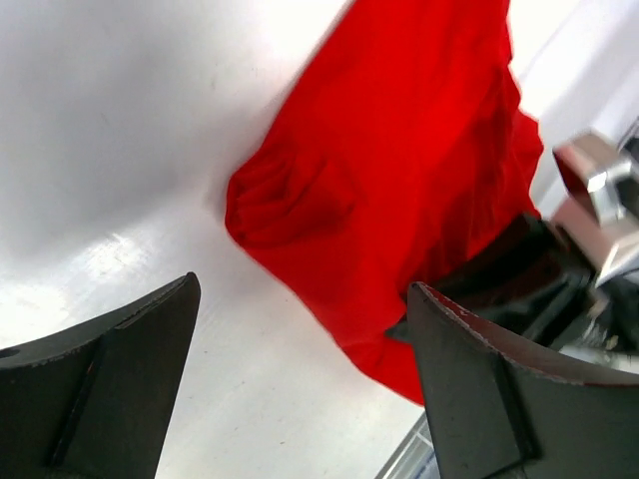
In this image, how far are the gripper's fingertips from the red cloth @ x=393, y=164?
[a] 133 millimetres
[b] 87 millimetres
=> [a]
